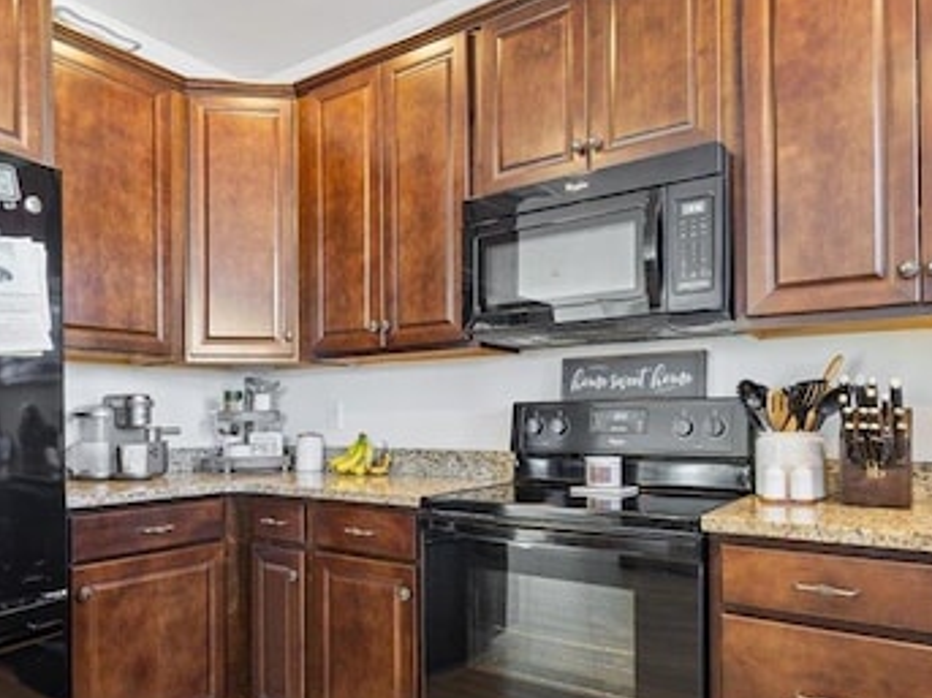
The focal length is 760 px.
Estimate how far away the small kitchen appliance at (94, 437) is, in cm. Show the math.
Edge pixels: (92, 406), (92, 480)
Real size ≈ 26.2 cm
Size in the image = 480 - 406 = 74 px
Depth = focal length × real size / size in the image = 760 × 26.2 / 74 = 269.1 cm
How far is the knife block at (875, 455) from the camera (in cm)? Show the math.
Edge pixels: (887, 401), (887, 508)
Real size ≈ 25.2 cm
Size in the image = 508 - 401 = 107 px
Depth = focal length × real size / size in the image = 760 × 25.2 / 107 = 179.0 cm
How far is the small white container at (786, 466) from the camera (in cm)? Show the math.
Edge pixels: (754, 466), (826, 466)
Real size ≈ 18.0 cm
Size in the image = 826 - 754 = 72 px
Depth = focal length × real size / size in the image = 760 × 18.0 / 72 = 190.0 cm
